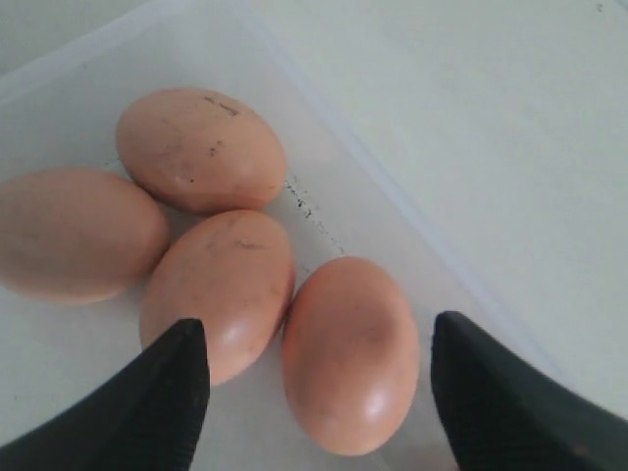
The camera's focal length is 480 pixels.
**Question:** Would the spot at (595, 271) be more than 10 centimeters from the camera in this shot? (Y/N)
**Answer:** Y.

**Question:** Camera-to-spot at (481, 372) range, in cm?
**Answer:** Approximately 9.0 centimeters.

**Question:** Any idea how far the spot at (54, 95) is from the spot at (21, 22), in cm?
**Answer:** Approximately 4.1 centimeters.

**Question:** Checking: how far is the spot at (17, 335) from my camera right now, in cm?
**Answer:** Approximately 17.2 centimeters.

